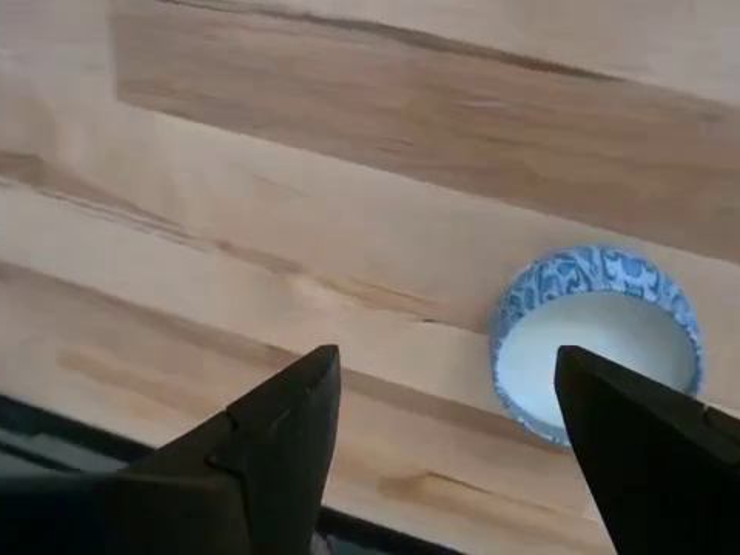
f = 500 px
If I'm looking through this camera, how far away is the bowl at column 595, row 335? Tell me briefly. 0.139 m or so.
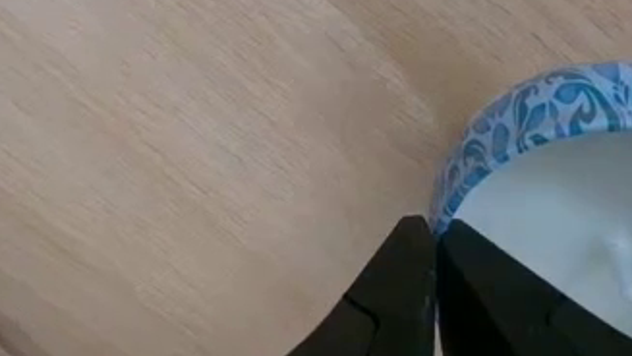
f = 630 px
If I'm looking through this camera, how far away is pixel column 109, row 213? Tell me briefly. 0.170 m or so.
